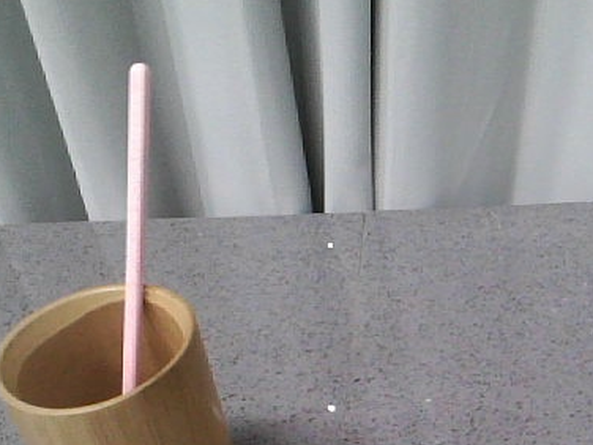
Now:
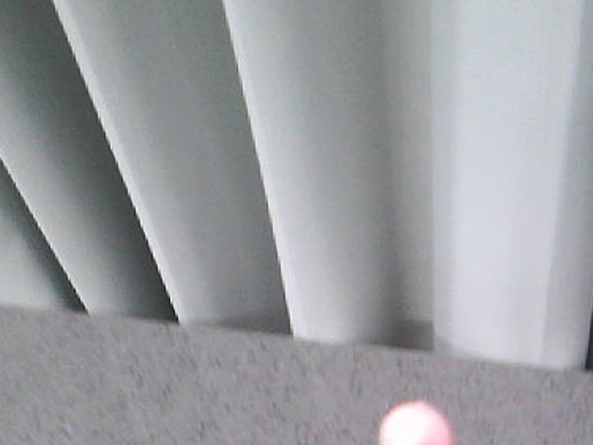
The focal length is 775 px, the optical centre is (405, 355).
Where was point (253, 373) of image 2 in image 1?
[58, 242]
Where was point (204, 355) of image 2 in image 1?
[17, 237]
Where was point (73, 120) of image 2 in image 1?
out of view
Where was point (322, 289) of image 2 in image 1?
[106, 173]
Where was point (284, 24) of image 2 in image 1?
out of view
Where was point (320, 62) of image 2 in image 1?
out of view
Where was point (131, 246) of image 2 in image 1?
out of view
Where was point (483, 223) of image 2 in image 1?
[211, 101]
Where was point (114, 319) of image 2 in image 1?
out of view
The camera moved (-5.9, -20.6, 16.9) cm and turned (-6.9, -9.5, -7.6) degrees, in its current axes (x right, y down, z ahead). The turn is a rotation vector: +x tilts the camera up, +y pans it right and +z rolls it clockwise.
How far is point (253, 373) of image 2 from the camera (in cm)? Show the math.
Same point in image 1: (58, 242)
Lens distortion: small
With the camera's turn undone = (58, 242) rotated by (6.9, 9.5, 7.6) degrees = (218, 118)
Shift in y = 118 - 373 = -255 px
Pixels from centre = 118 - 355 = -237 px
Depth = (focal length * move down - pixels from centre * move ahead) / shift = (775 * (-20.6) - (-237) * 16.9) / (-255) = (-15965 - (-4005.3)) / (-255) = -11959.7 / (-255) = 46.9 cm
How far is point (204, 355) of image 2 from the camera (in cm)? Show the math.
Same point in image 1: (17, 237)
Lens distortion: small
With the camera's turn undone = (17, 237) rotated by (6.9, 9.5, 7.6) degrees = (182, 109)
Shift in y = 109 - 355 = -246 px
Pixels from centre = 109 - 355 = -246 px
Depth = (focal length * move down - pixels from centre * move ahead) / shift = (775 * (-20.6) - (-246) * 16.9) / (-246) = (-15965 - (-4157.4)) / (-246) = -11807.6 / (-246) = 48.0 cm
